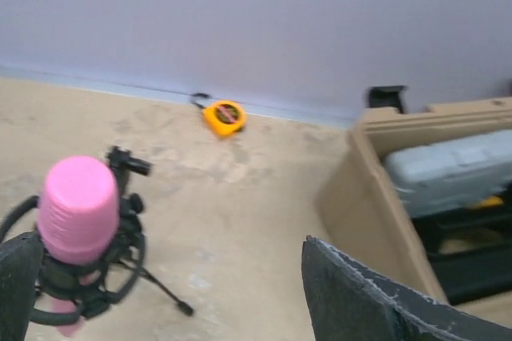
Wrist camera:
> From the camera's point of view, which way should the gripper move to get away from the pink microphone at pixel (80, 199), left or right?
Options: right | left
right
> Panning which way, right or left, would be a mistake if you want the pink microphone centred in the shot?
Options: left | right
right
